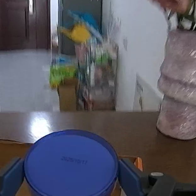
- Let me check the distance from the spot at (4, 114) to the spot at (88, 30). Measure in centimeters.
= 211.9
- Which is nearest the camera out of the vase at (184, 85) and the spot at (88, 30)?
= vase at (184, 85)
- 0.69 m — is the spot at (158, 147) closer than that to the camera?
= Yes
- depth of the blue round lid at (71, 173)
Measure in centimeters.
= 12.7
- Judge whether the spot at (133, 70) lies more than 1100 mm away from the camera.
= Yes
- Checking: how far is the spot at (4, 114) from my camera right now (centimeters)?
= 58.2
